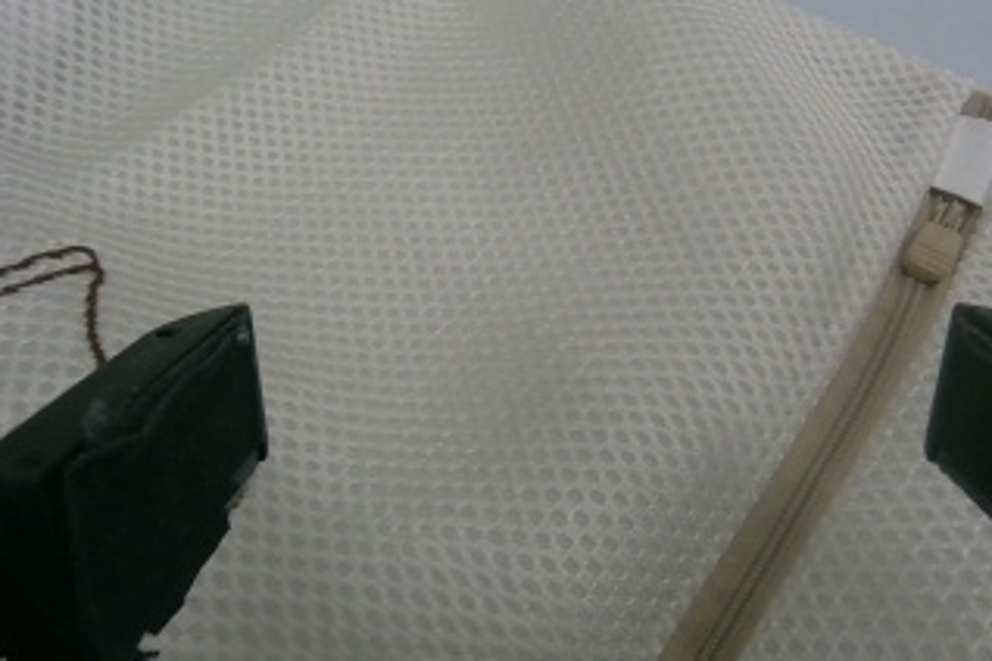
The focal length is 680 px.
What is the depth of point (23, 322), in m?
0.131
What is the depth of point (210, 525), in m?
0.079
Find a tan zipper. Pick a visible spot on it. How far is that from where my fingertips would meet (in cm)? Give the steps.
Where the fingertips would meet: at (589, 325), depth ≈ 11.2 cm
Tan zipper: at (744, 578), depth ≈ 12.7 cm
Forward = object depth − fingertip depth = 12.7 − 11.2 = 1.5 cm
Right of the fingertips ≈ 3.0 cm
Down from the fingertips ≈ 4.9 cm
Total distance = √(forward² + right² + down²) = √(1.5² + 3.0² + 4.9²) = 5.9 cm
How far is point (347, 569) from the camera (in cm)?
12.5
